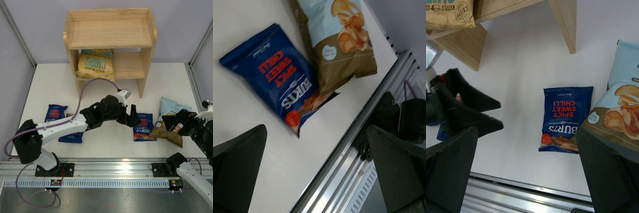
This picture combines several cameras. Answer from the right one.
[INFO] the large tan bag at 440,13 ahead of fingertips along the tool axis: 366 millimeters
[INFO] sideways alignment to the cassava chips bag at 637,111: right: 212 millimeters
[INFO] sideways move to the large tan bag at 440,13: left: 211 millimeters
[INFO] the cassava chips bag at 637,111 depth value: 329 millimeters
